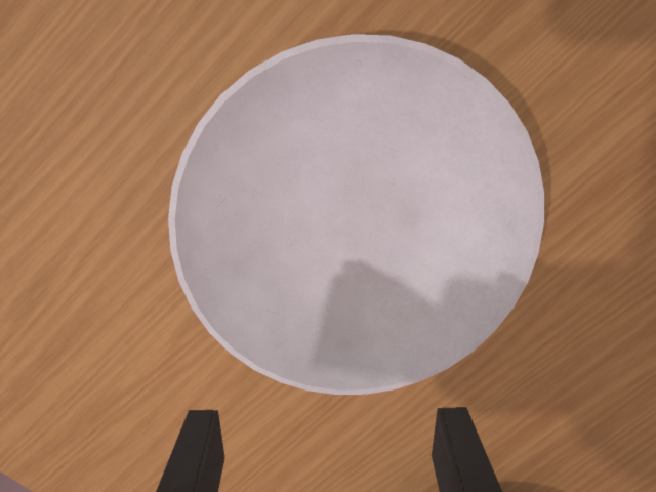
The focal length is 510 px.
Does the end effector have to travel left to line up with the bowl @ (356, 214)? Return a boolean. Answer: False
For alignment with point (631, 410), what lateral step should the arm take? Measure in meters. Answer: 0.207 m right.
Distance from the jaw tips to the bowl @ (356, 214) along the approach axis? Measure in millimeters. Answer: About 150 mm.
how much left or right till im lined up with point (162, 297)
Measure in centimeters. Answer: 9.5 cm left.
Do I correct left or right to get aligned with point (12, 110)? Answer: Left.
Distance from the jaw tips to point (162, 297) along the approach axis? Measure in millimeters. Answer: About 140 mm.
